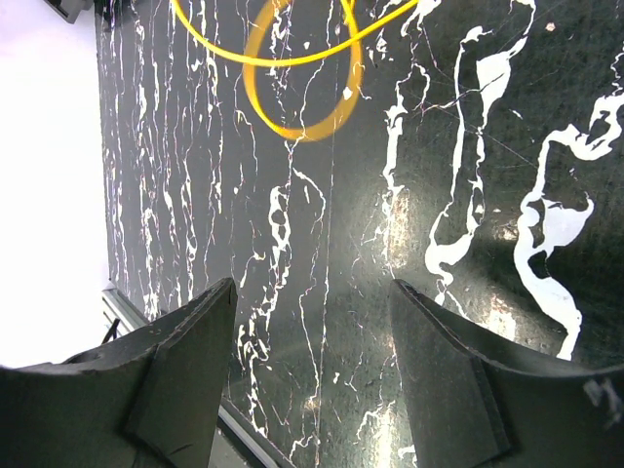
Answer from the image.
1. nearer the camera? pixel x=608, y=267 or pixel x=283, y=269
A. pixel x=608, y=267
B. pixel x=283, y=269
A
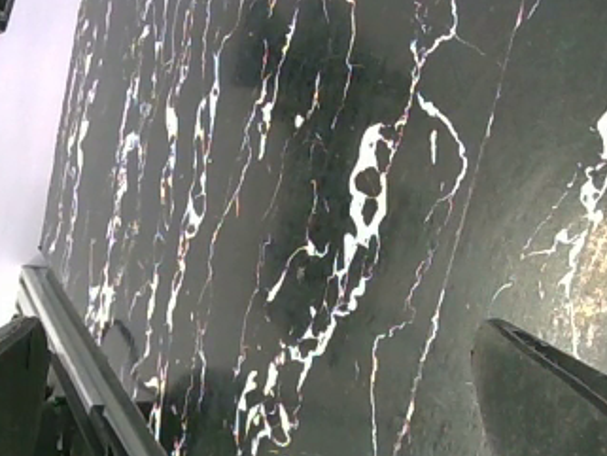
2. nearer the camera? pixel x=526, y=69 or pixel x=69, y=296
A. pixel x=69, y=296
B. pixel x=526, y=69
B
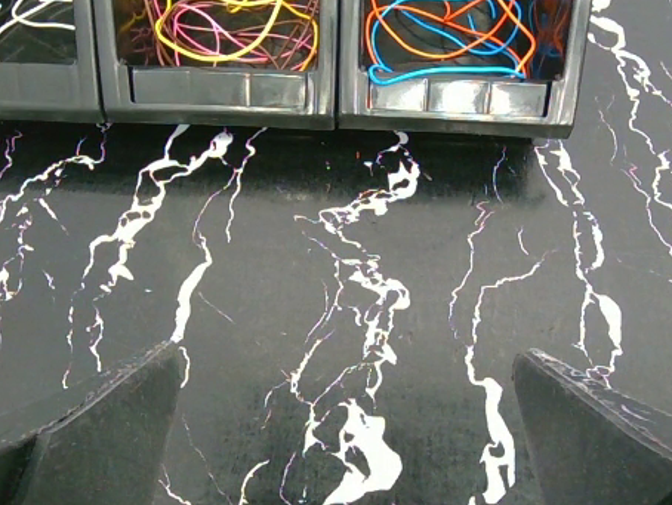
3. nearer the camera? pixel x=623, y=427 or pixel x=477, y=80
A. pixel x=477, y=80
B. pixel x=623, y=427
B
